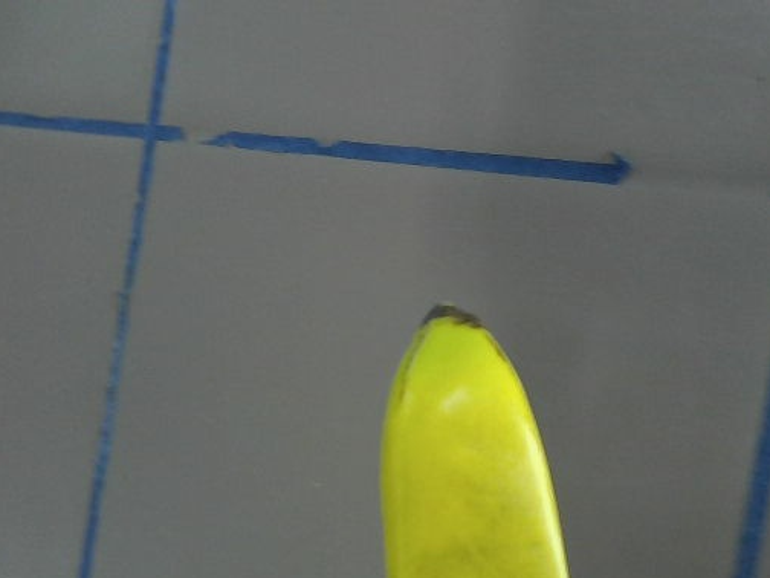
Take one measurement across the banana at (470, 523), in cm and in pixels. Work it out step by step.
Real size ≈ 3.3 cm
Edges: (383, 532), (556, 515)
Size in the image = √((556 - 383)² + (532 - 515)²) = 174 px
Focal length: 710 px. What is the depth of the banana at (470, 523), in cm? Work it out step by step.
Depth = focal length · real size / size in the image = 710 · 3.3 / 174 = 13.5 cm
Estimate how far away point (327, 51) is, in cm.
42.2
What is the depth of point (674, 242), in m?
0.353
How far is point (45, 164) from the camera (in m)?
0.499
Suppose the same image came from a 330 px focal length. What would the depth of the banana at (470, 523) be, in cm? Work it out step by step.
Depth = focal length · real size / size in the image = 330 · 3.3 / 174 = 6.3 cm
